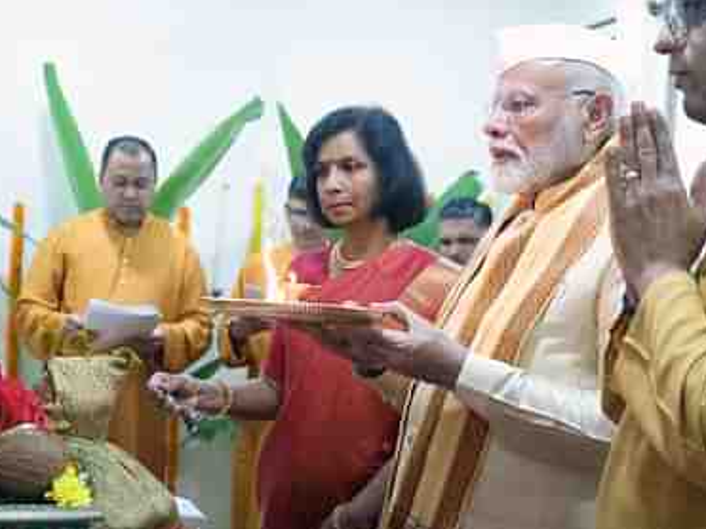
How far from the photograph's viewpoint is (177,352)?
15.3ft

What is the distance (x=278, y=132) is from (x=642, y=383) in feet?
15.6

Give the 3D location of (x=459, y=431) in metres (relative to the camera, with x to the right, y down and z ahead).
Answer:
(0.18, 0.28, 2.00)

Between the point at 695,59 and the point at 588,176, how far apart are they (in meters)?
0.74

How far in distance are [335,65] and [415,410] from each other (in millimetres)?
4220

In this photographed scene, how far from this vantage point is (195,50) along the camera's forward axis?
5773 mm

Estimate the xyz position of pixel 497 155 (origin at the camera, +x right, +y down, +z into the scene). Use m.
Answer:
(0.26, -0.20, 2.14)

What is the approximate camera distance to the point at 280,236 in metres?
5.31

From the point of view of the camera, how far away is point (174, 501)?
2214mm

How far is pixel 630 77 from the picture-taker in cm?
224

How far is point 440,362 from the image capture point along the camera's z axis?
1.88 metres

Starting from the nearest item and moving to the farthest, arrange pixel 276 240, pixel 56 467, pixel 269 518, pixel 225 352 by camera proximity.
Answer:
pixel 56 467 → pixel 269 518 → pixel 225 352 → pixel 276 240

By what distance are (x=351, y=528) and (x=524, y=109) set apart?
0.99 meters

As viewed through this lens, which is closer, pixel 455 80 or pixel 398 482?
pixel 398 482

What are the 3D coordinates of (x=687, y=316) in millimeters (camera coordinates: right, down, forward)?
(350, 55, 1241)

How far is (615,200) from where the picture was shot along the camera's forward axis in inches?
54.2

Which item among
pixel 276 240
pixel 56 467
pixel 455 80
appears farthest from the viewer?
pixel 455 80

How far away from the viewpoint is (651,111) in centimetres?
137

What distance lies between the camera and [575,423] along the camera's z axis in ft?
5.94

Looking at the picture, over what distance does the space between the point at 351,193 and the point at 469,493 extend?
1008 mm

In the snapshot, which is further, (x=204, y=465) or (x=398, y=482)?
(x=204, y=465)

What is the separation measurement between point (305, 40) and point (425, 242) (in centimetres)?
141

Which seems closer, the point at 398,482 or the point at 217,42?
the point at 398,482
